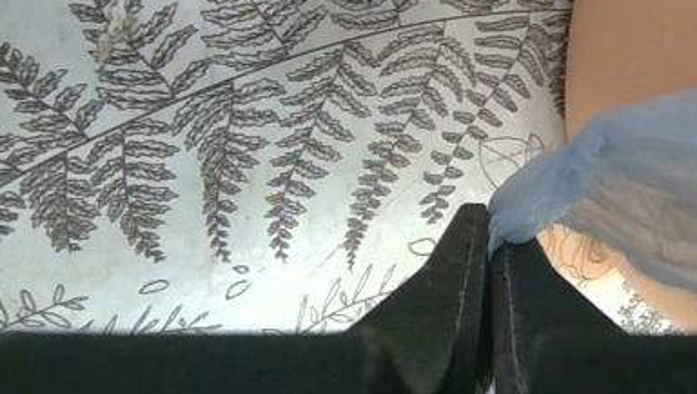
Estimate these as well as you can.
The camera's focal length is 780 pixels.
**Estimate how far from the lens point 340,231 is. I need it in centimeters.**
17cm

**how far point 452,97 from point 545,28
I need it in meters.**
0.03m

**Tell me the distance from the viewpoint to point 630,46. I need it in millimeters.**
158mm

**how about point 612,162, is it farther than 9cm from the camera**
yep

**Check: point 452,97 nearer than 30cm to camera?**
yep

